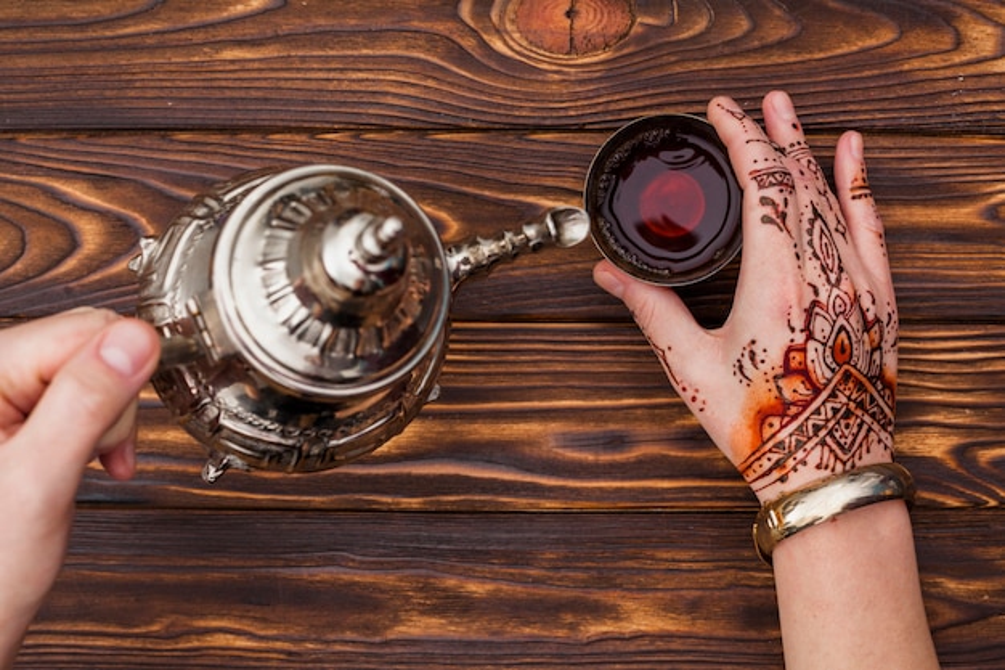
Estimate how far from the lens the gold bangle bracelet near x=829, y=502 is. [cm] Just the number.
60.0

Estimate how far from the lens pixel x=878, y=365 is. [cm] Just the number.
61.9

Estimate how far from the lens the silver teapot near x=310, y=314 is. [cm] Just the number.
46.8

